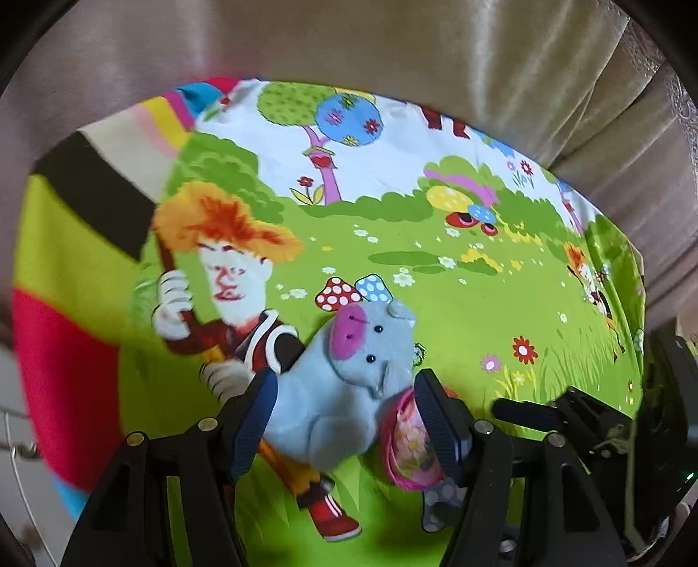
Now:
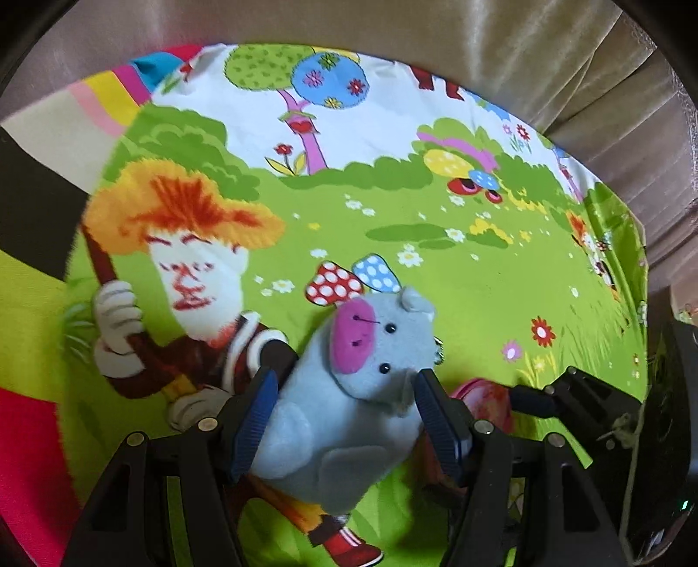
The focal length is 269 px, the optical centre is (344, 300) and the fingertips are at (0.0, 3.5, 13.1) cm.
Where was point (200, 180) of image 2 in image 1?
[237, 203]
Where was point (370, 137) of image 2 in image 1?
[381, 173]
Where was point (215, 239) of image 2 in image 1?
[247, 251]
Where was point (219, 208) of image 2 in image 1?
[251, 227]
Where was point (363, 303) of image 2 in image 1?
[358, 307]
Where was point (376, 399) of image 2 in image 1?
[362, 382]
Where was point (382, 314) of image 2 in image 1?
[372, 317]
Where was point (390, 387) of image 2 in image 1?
[374, 374]
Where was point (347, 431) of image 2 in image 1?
[336, 403]
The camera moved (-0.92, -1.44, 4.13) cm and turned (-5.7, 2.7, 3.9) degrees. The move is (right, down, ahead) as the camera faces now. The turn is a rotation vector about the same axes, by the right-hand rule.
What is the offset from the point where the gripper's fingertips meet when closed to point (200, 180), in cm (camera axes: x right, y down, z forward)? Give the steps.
Same point in image 1: (237, 203)
Lens distortion: too large to triangulate
Depth: about 15.0 cm
Right of the camera: about -9.8 cm
Down from the camera: about -8.1 cm
Offset = (right, down, depth) - fingertips = (-9.8, -8.1, 15.0) - (0.0, 3.5, 13.1) = (-9.8, -11.6, 1.9) cm
If I closed now, would that point be between the fingertips? no
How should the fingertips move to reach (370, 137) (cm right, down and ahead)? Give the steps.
Same point in image 1: (381, 173)
Lens distortion: too large to triangulate
Depth: about 25.6 cm
Right of the camera: about 2.9 cm
Down from the camera: about -18.0 cm
Offset = (right, down, depth) - fingertips = (2.9, -18.0, 25.6) - (0.0, 3.5, 13.1) = (2.9, -21.5, 12.5) cm
If I closed now, would that point be between the fingertips? no
